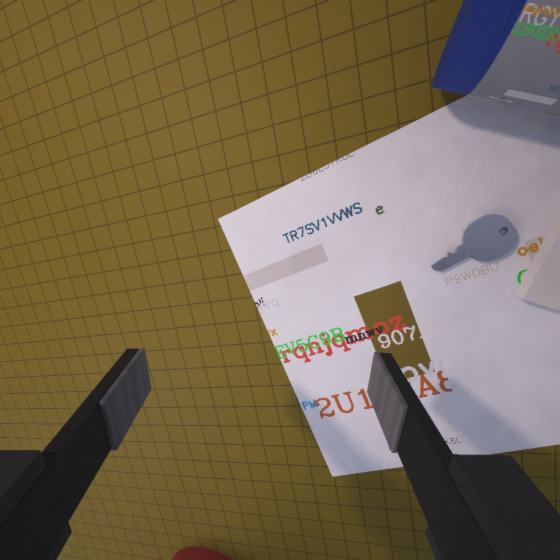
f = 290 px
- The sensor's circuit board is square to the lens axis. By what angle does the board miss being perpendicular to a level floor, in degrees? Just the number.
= 71
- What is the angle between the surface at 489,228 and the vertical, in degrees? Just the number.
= 90
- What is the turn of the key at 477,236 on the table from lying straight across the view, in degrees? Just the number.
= 34
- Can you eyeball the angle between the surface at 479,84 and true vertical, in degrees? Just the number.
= 11
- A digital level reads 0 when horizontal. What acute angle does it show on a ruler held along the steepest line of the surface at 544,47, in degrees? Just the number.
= 37
